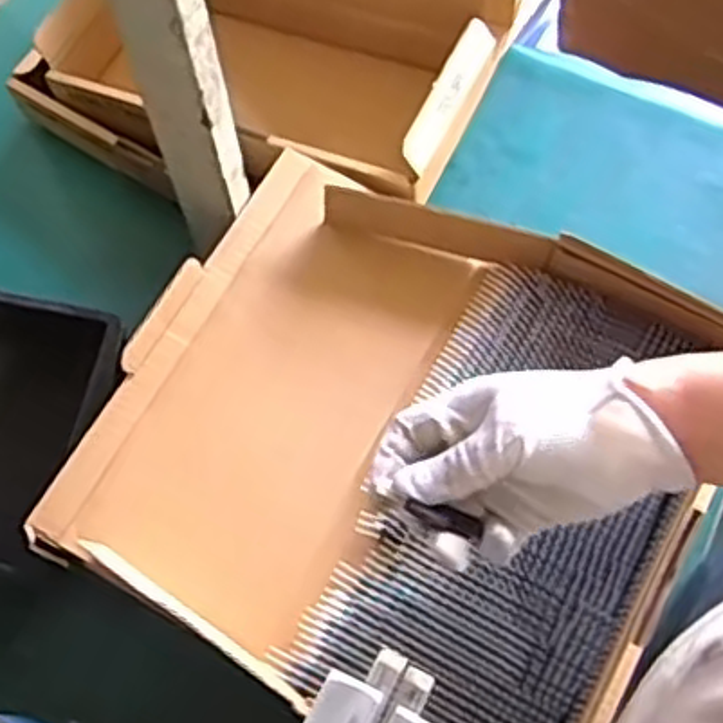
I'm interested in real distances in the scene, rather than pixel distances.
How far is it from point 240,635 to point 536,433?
0.262m

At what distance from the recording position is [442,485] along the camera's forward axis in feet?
1.600

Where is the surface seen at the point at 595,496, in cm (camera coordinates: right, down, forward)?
(11.3, 6.5, 48.7)

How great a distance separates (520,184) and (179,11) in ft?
1.370

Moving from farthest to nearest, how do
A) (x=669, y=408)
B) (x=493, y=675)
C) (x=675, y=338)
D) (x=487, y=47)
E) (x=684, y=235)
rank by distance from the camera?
(x=684, y=235)
(x=487, y=47)
(x=675, y=338)
(x=493, y=675)
(x=669, y=408)

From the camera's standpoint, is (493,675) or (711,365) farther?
(493,675)

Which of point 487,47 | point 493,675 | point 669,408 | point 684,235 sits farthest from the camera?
point 684,235

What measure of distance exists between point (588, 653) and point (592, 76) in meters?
0.553

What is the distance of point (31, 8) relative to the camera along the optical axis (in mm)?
843

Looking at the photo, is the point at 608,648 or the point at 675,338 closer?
the point at 608,648

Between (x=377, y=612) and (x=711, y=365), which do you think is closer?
(x=711, y=365)

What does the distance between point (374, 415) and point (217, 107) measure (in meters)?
0.227

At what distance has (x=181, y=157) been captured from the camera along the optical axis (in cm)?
67.5

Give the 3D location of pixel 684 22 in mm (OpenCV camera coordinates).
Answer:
(382, -401, 1184)

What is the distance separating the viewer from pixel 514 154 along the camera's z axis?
35.01 inches

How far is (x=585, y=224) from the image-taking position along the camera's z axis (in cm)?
86.7

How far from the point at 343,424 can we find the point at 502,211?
281 mm

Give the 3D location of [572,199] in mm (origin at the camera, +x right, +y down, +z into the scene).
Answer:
(184, -141, 875)

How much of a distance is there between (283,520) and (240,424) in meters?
0.070

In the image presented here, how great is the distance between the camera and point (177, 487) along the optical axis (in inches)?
25.93

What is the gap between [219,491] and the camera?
2.178ft

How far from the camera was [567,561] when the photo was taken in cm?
61.3

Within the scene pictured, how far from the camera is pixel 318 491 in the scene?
676 mm
